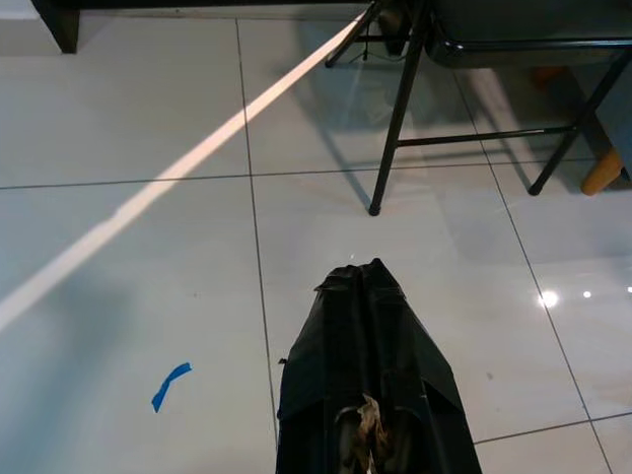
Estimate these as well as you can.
What's the camera's distance to the spot at x=490, y=265? Answer: 82.8cm
Is the spot at x=387, y=303 farther from the camera than the spot at x=522, y=431? Return a boolean. Answer: False
Check which of the spot at x=89, y=240 and the spot at x=75, y=30 is farther from the camera. Answer: The spot at x=75, y=30
Can you tell how far the spot at x=233, y=100 is from the camera? Answer: 92.9cm
I want to know how far the spot at x=375, y=97 is from the camera. Answer: 99.1cm
Measure the spot at x=75, y=30 to the spot at x=89, y=240, straight line. Answer: 52.7cm
Distance between the spot at x=490, y=265 and the spot at x=387, y=303 please Answer: 82.2cm
